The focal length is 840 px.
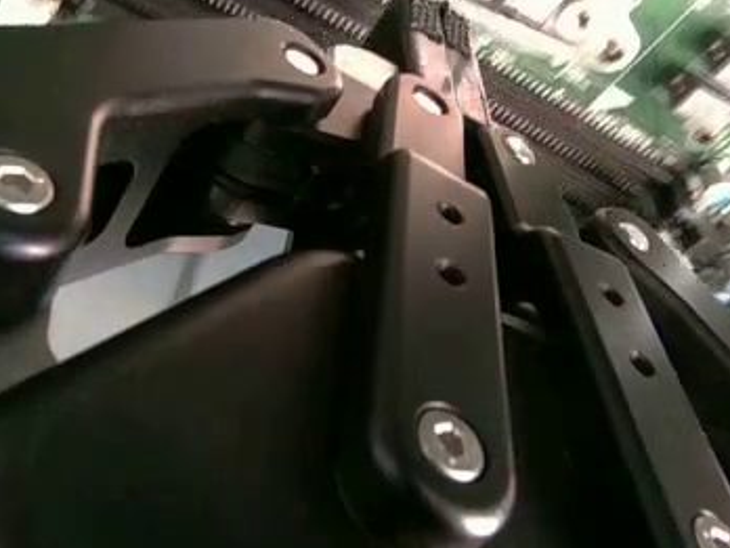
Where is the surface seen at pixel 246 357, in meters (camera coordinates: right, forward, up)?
(-0.011, 0.077, -0.008)

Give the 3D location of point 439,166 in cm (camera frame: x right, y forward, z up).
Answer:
(1.0, 11.4, 1.5)

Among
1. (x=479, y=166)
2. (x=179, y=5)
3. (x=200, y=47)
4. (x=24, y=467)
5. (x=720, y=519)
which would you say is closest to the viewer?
(x=24, y=467)

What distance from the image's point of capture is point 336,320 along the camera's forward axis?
8.7 centimetres

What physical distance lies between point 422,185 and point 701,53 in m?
0.098

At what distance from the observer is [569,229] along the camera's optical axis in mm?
122

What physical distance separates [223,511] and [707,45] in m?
0.146

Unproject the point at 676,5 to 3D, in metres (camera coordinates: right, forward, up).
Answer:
(0.062, 0.161, 0.053)

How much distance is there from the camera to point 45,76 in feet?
0.283

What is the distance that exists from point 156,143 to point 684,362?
75 mm

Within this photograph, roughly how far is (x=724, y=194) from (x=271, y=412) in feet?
0.481

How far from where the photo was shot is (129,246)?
0.348 feet

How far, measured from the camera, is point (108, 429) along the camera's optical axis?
0.064 meters

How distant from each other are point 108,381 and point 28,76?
0.037 m

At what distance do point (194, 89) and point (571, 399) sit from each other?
56mm

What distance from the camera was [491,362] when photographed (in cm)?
8.2

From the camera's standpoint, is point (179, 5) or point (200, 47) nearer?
point (200, 47)

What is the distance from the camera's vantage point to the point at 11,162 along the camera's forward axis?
0.245 feet

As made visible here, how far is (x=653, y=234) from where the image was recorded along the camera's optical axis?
5.31 inches

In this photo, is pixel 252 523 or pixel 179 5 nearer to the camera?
pixel 252 523

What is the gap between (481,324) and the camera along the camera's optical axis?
0.281 ft

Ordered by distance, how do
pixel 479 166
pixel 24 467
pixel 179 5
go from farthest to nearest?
pixel 179 5 > pixel 479 166 > pixel 24 467

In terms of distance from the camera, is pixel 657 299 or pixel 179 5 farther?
pixel 179 5
